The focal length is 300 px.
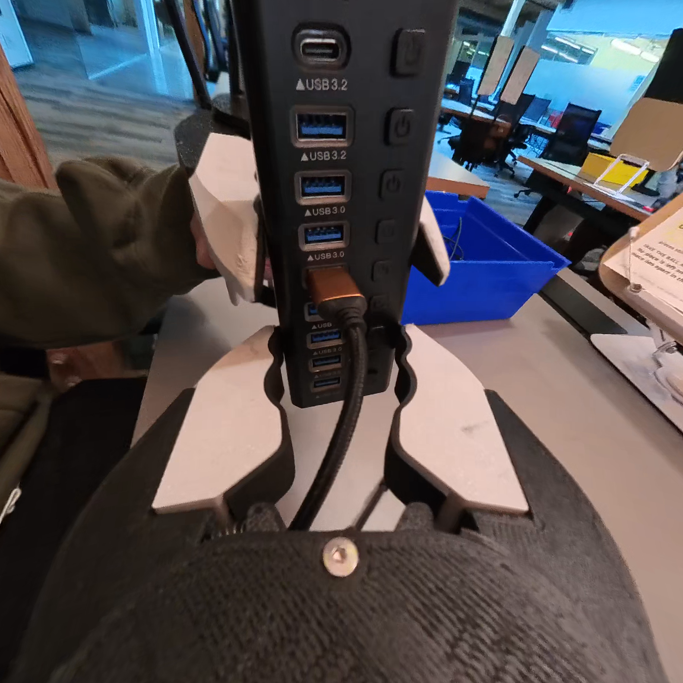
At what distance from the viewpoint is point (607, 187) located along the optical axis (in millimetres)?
1674

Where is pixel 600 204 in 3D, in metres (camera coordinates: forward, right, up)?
(1.684, 1.435, 0.759)

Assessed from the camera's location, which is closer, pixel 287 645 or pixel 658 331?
pixel 287 645

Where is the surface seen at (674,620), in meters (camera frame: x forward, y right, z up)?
(0.209, 0.234, -0.197)

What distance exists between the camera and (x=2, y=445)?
19.5cm

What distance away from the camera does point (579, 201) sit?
1747 millimetres

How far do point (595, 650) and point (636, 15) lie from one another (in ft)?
26.340

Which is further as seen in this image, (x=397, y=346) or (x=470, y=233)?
(x=470, y=233)

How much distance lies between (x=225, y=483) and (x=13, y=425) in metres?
0.245

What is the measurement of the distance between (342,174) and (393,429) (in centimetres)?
7.3

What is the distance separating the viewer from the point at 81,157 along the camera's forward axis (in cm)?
222.0

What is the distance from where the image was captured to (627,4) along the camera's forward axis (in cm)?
465.5

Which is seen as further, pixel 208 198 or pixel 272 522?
pixel 208 198

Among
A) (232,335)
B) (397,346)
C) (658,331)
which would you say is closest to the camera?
(397,346)

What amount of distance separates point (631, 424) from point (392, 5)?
1.500 feet

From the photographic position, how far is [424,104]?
3.29 inches

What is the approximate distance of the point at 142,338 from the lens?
3.511ft

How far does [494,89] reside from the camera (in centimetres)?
238.7

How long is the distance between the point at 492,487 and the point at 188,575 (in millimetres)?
60

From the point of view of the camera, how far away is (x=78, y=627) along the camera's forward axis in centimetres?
4.4

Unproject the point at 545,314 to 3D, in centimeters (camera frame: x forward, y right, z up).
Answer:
(49.0, 33.1, 4.3)

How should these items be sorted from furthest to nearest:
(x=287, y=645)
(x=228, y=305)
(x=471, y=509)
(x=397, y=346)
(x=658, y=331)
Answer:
(x=658, y=331) > (x=228, y=305) > (x=397, y=346) > (x=471, y=509) > (x=287, y=645)

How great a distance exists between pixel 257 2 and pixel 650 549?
403 millimetres
